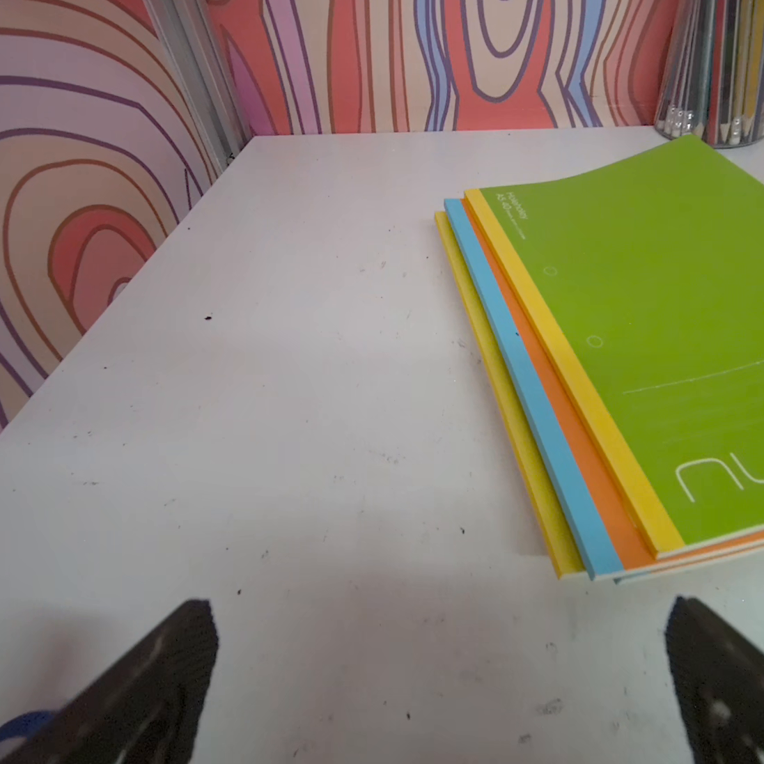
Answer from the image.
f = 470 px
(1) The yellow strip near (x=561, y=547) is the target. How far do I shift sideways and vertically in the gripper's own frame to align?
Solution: Right by 1.6 inches and down by 1.3 inches
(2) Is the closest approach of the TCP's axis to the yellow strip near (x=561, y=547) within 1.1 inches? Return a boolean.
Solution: False
